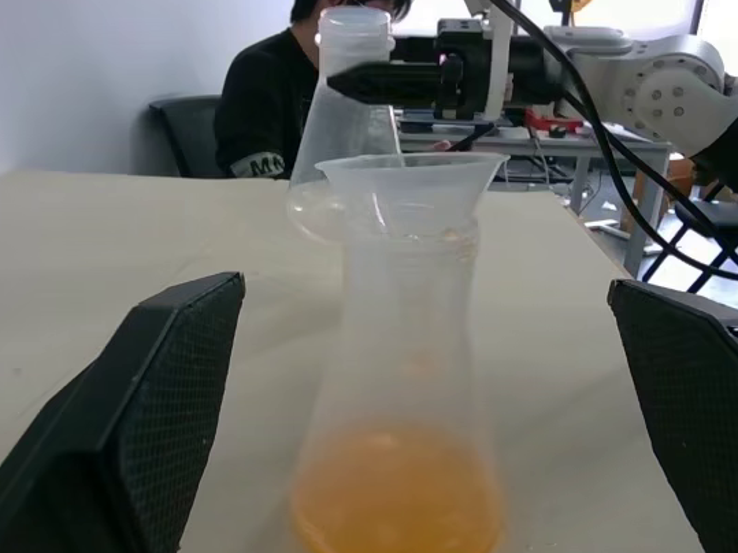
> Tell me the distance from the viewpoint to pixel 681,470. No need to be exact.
8 cm.
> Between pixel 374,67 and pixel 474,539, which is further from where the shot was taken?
Pixel 374,67.
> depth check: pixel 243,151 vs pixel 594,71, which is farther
Pixel 243,151.
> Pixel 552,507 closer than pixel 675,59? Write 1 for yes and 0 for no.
1
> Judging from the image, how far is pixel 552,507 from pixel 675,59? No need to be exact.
25 cm.
